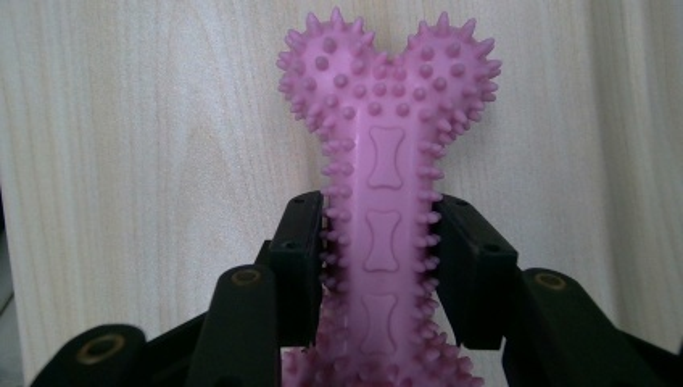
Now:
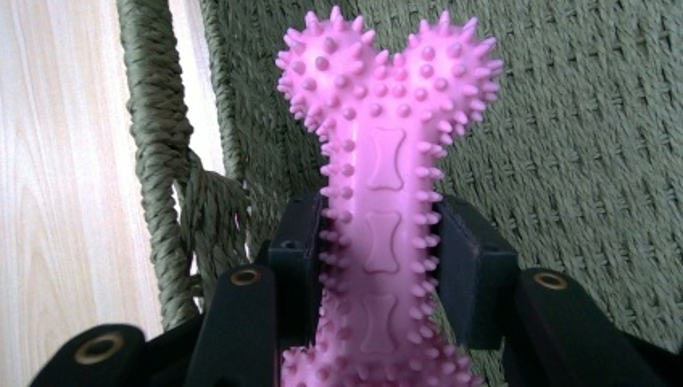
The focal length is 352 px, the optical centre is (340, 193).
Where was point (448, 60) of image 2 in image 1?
moved
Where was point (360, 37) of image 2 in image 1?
moved
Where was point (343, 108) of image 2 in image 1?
moved
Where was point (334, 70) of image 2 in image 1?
moved
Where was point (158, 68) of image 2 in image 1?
moved
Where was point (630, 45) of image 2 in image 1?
out of view
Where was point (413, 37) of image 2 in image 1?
moved
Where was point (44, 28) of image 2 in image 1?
out of view
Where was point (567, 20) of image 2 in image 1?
out of view
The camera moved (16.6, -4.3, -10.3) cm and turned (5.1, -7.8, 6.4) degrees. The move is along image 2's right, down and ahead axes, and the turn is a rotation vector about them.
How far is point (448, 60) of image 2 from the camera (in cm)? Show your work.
In image 1: it moved, so can't triangulate
Estimated depth: about 7.2 cm
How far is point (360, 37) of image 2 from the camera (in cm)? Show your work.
In image 1: it moved, so can't triangulate
Estimated depth: about 7.5 cm
